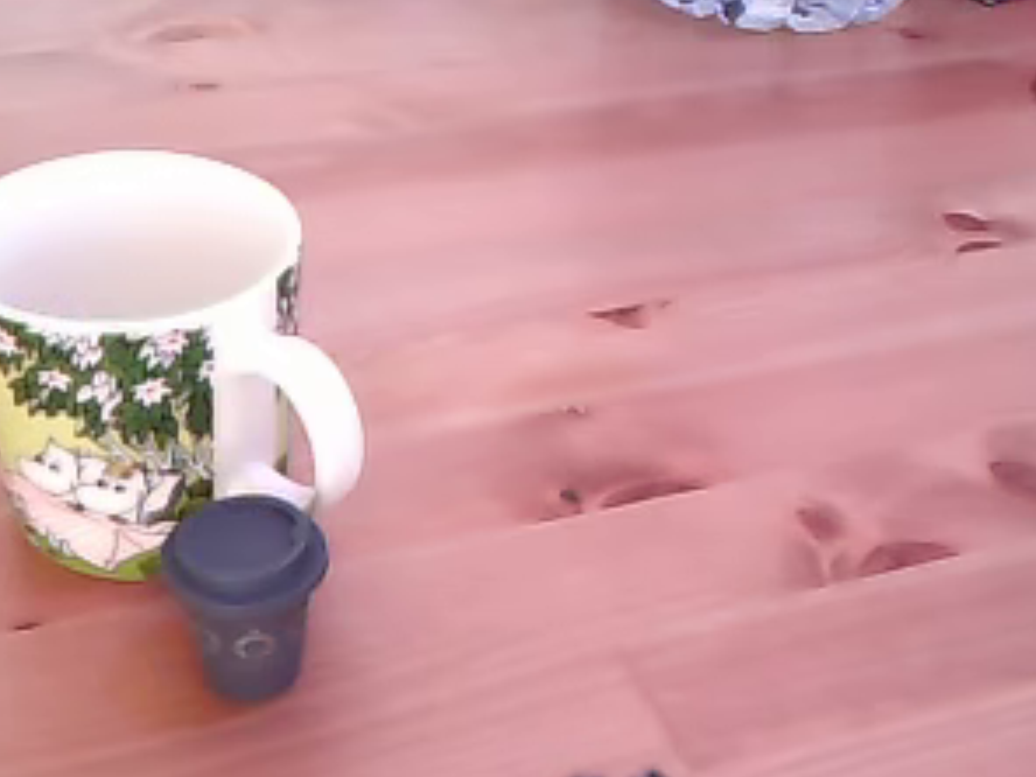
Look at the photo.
**Is the navy capsule over 2in across? Write 1 for yes and 0 for no.**
0

**where is the mug seen at (x=120, y=358) relative to the navy capsule seen at (x=253, y=593) in camera left/right, up/down, forward/back terms? A rough figure will do.**
Left: 1in, up: 2in and forward: 0in

